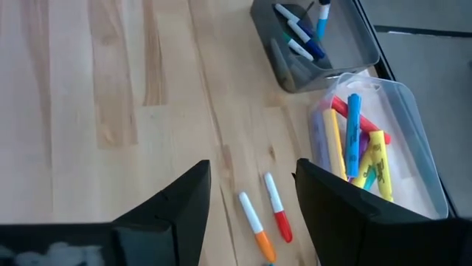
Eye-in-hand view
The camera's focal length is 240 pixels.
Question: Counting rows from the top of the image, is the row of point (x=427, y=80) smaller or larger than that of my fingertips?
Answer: smaller

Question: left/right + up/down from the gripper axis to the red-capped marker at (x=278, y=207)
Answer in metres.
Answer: right 0.044m, down 0.139m

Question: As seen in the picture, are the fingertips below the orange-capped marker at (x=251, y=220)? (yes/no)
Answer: no

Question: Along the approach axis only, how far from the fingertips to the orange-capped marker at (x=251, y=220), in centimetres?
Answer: 13.8cm

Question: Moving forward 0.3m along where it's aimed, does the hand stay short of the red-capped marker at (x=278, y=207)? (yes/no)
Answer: no

